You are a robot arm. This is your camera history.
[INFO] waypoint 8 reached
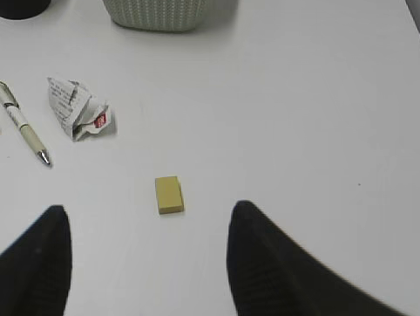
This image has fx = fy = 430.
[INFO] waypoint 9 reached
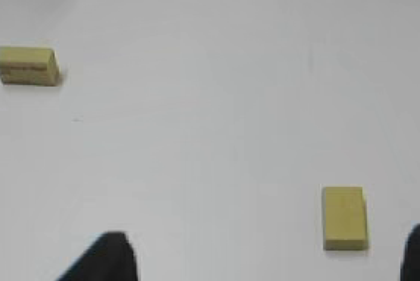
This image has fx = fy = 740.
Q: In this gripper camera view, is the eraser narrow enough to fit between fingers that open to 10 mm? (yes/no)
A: no
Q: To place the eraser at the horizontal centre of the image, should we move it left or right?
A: left
